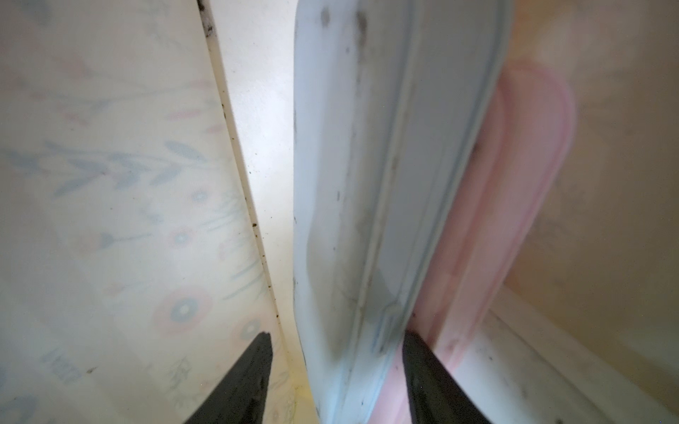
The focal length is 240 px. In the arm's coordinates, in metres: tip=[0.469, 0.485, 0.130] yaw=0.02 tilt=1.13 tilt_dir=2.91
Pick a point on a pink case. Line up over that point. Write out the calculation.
Pink case: at (444, 305)
Spot straight below the gripper: (359, 337)
Gap right in the picture ≈ 0.018 m
Gap up in the picture ≈ 0.019 m
Picture right, in the arm's axes = (cos(yaw), sin(yaw)) = (cos(0.02), sin(0.02)) = (1.000, 0.020)
Picture up, in the arm's axes = (-sin(yaw), cos(yaw)) = (-0.020, 1.000)
Move = gap right × picture right + gap up × picture up = 0.018 × (1.000, 0.020) + 0.019 × (-0.020, 1.000) = (0.018, 0.019) m
New position = tip + move = (0.469, 0.485) + (0.018, 0.019) = (0.487, 0.504) m
Length of the move = √(0.018² + 0.019²) = 0.026 m
Lined up before moving (within 0.02 m)? 0.026 ≥ 0.02, so no
